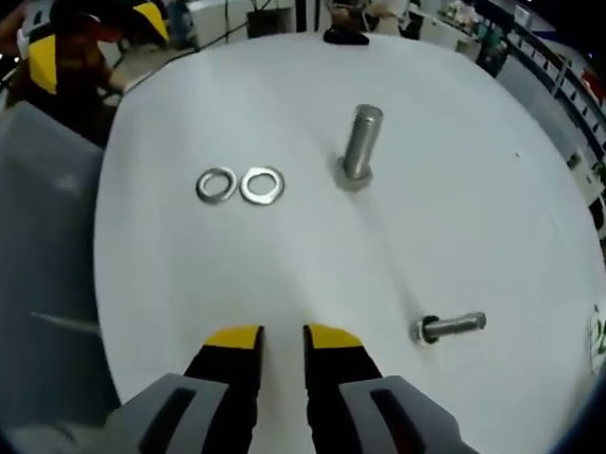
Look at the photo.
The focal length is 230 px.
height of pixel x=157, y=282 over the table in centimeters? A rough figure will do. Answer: 0 cm
